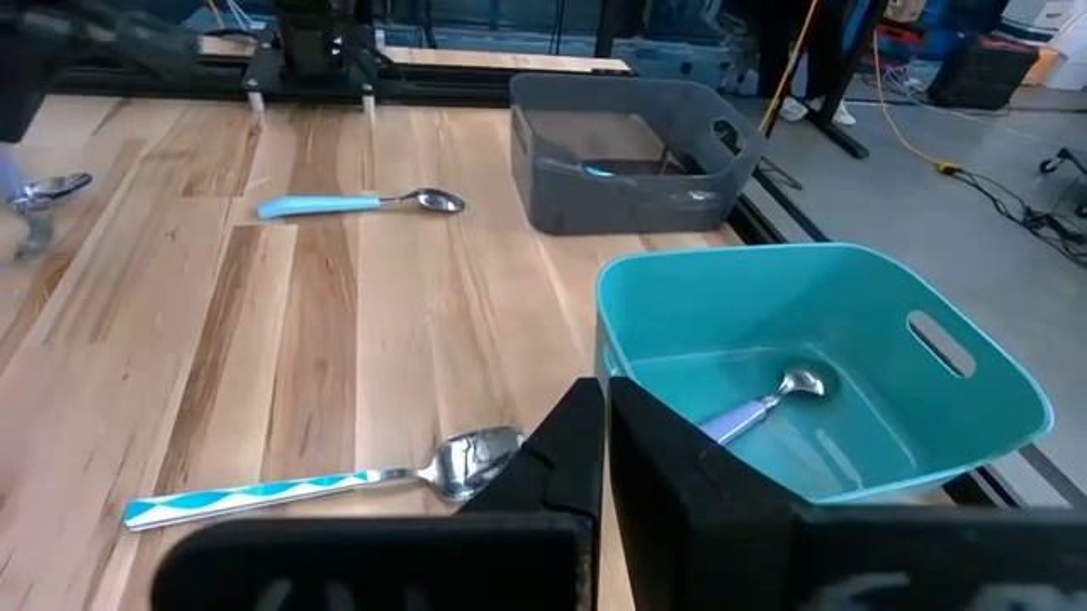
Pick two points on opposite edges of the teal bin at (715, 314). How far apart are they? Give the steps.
Actual size ≈ 20.7 cm
Edge pixels: (634, 255), (991, 459)
Size in pixels = sqrt((991 - 634)^2 + (459 - 255)^2) = 411 px
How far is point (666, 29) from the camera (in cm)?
333.3
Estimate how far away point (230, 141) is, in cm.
48.7
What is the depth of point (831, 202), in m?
2.397
